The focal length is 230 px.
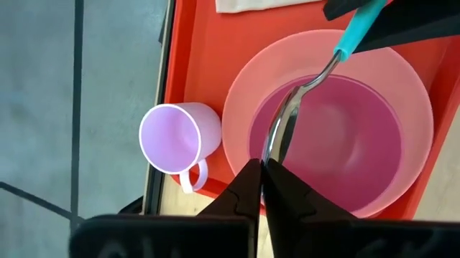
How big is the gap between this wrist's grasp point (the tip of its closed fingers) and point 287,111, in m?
0.032

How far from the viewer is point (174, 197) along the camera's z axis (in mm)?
388

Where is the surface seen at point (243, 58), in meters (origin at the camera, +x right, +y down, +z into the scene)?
(0.016, -0.102, 0.327)

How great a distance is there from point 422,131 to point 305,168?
0.136 metres

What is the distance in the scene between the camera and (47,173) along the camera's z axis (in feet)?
5.778

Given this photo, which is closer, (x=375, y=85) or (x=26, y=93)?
(x=375, y=85)

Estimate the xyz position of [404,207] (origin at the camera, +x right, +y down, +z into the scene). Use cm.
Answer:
(20.2, 8.9, 26.9)

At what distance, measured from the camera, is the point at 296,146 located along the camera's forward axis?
0.283 metres

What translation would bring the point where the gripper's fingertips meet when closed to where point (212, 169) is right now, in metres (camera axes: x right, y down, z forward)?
(-0.039, 0.040, 0.250)

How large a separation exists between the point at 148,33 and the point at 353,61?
1311 millimetres

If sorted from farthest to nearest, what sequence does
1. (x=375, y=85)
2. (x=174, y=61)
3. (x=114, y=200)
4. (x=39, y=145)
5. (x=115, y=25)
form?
(x=39, y=145), (x=114, y=200), (x=115, y=25), (x=174, y=61), (x=375, y=85)

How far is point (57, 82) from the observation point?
161.0 centimetres

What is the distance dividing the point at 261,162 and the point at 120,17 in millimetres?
1609

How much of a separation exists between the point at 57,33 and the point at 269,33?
1.831 meters

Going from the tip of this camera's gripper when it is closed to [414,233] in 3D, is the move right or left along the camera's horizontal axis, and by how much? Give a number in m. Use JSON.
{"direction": "right", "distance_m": 0.017}

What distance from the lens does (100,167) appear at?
62.05 inches

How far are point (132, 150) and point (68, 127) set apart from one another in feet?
1.895

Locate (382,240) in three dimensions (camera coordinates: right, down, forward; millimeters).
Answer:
(23, 17, 35)

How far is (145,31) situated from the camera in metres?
1.336

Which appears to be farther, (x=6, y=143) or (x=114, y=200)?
(x=6, y=143)

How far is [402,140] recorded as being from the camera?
221mm

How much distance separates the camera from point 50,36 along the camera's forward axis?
1.580m

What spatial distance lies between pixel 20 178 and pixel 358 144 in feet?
8.149

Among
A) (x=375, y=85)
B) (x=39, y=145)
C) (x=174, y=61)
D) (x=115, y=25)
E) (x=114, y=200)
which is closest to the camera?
(x=375, y=85)

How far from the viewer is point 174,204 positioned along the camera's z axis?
1.275ft

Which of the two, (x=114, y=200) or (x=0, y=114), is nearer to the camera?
(x=114, y=200)

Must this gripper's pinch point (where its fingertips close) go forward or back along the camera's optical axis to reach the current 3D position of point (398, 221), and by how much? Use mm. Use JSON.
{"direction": "back", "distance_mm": 75}
